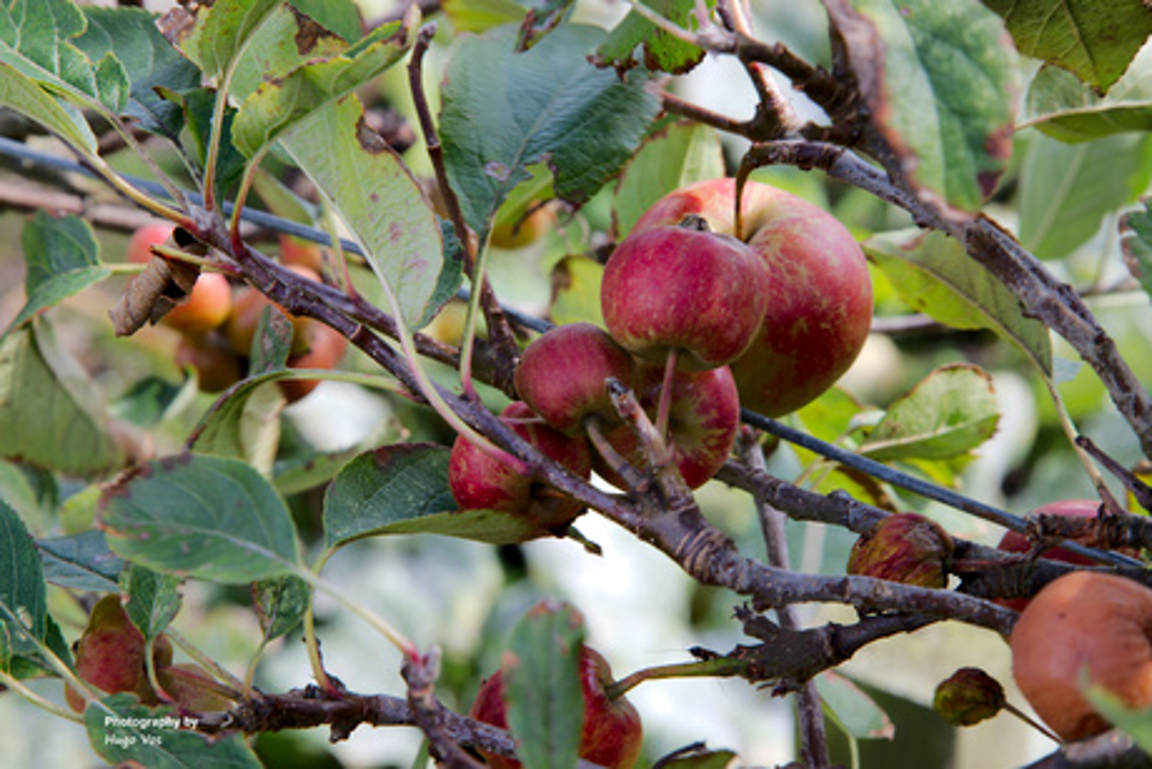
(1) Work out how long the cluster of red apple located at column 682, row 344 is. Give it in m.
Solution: Roughly 0.120 m at its longest.
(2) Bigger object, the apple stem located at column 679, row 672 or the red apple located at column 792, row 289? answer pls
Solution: It'd be the red apple.
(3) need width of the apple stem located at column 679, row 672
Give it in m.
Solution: It measures about 0.004 m.
